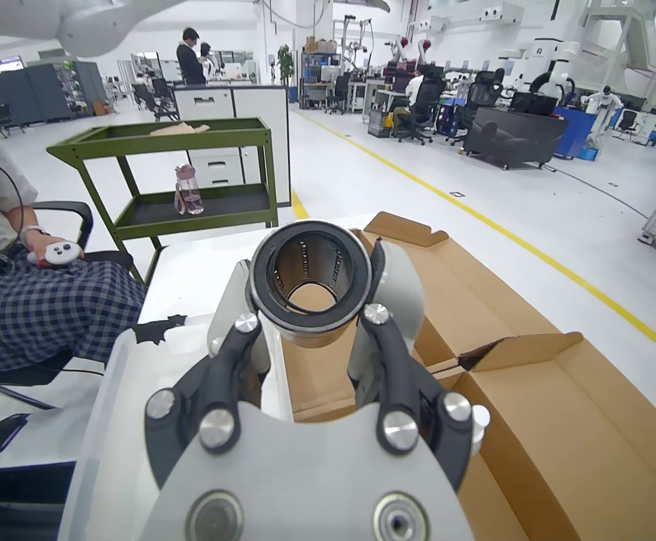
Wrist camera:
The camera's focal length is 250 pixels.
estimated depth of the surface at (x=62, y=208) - 72.2 centimeters.
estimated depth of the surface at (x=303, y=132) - 430.0 centimeters.
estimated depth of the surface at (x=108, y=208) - 201.5 centimeters.
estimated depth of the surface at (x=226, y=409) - 6.1 centimeters.
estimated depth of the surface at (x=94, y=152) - 75.7 centimeters.
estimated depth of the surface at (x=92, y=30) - 31.2 centimeters.
